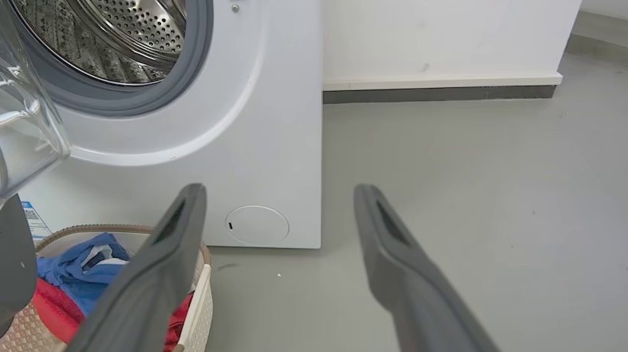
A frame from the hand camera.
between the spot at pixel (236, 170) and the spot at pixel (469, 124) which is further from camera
the spot at pixel (469, 124)
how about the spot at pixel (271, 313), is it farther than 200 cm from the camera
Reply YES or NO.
NO
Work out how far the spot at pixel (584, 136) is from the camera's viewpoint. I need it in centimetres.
about 101.0 cm
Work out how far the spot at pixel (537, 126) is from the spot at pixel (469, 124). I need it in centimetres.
about 17.4 cm
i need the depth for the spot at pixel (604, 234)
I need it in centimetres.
about 76.6 cm
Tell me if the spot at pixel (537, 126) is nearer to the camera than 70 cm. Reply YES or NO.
NO
